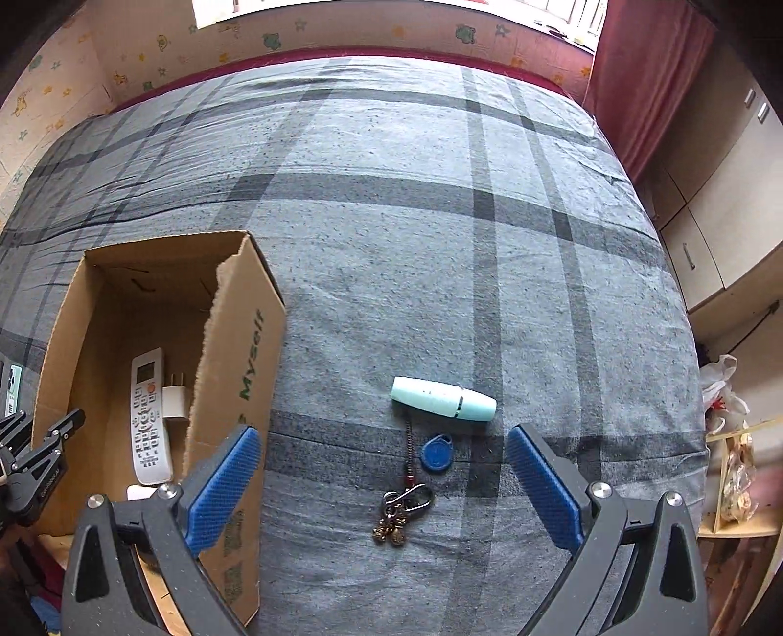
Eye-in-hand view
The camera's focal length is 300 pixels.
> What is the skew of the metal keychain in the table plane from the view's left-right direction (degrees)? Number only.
75
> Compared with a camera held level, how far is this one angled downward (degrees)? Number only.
65
